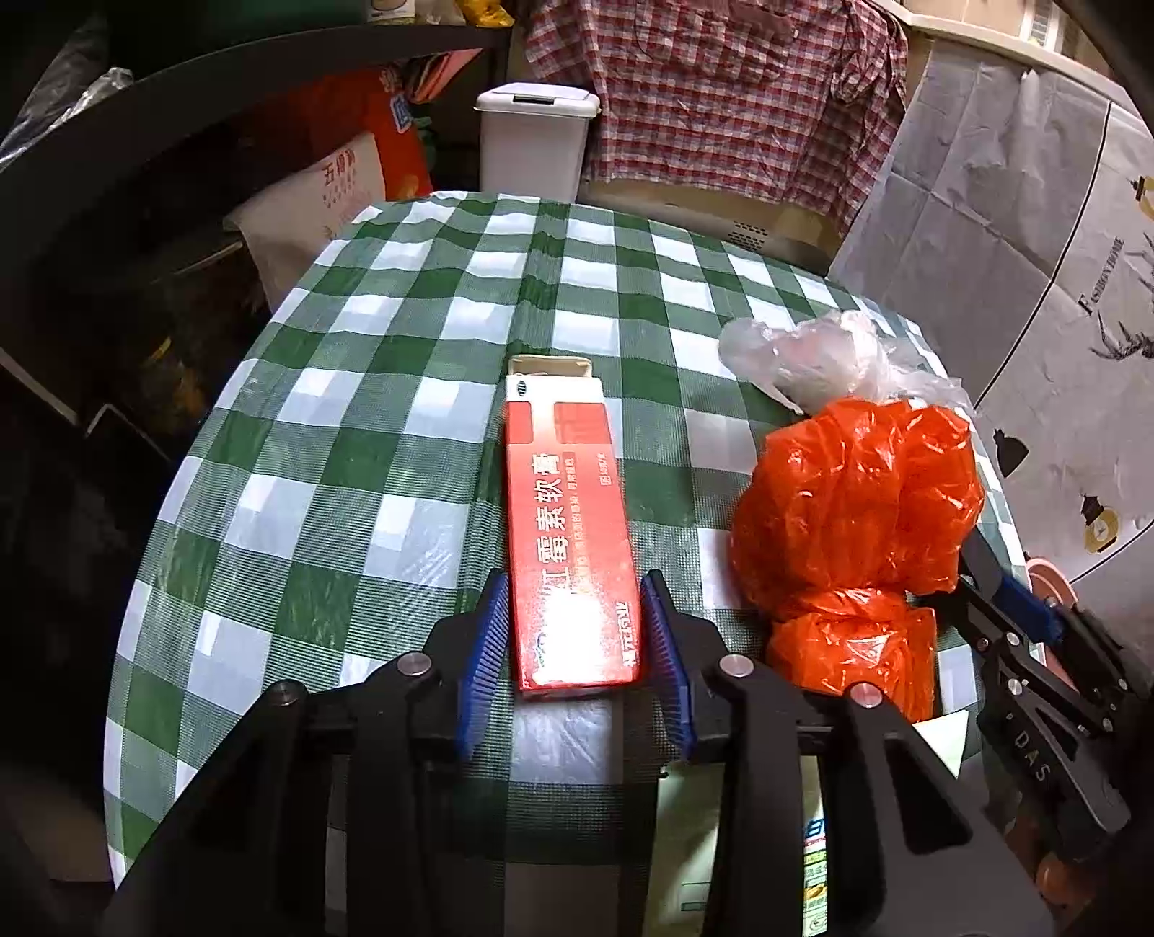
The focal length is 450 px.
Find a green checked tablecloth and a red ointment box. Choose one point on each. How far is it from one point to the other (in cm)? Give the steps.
Green checked tablecloth: at (360, 375), depth ≈ 17.6 cm
Red ointment box: at (565, 533), depth ≈ 12.1 cm
Difference in the image plane ≈ 11.0 cm
Depth difference = 17.6 - 12.1 = 5.5 cm
Distance = sqrt(difference in the image plane^2 + depth difference^2) = sqrt(11.0^2 + 5.5^2) = 12.3 cm
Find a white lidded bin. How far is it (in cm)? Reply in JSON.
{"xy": [536, 137], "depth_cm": 56.2}
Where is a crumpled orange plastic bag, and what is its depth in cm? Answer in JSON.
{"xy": [851, 504], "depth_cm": 10.1}
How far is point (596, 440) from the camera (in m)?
0.141
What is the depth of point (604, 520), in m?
0.126
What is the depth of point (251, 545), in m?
0.126
